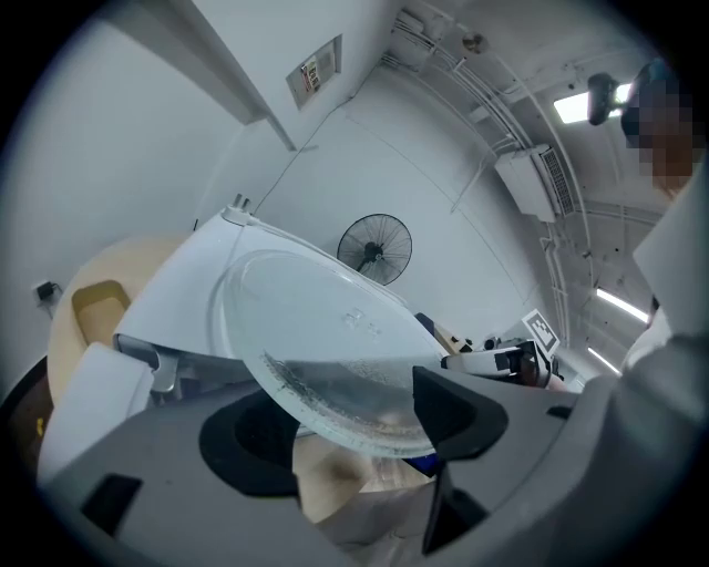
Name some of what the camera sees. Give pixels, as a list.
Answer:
- plate (322, 332)

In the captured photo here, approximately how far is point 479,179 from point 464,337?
234.0 cm

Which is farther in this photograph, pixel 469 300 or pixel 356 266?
pixel 469 300

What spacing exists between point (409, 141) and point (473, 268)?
1766 millimetres

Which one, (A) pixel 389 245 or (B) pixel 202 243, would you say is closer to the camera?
(B) pixel 202 243

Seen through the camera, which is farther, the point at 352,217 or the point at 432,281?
the point at 432,281

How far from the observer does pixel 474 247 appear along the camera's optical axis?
189.8cm

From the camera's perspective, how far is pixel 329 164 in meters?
1.44

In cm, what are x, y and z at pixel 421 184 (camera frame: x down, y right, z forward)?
(-112.2, 70.9, 158.9)

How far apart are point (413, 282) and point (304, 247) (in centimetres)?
186.5

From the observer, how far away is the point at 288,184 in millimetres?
1457

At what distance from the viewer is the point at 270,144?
3.251 feet

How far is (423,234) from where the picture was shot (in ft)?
5.88

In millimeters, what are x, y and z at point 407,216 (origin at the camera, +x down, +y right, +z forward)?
(-773, 553, 1705)

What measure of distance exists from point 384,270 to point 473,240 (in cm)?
131.7

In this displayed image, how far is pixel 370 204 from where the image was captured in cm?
162.8

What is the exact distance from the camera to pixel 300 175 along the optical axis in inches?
56.86

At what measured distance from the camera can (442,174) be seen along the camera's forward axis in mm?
1554
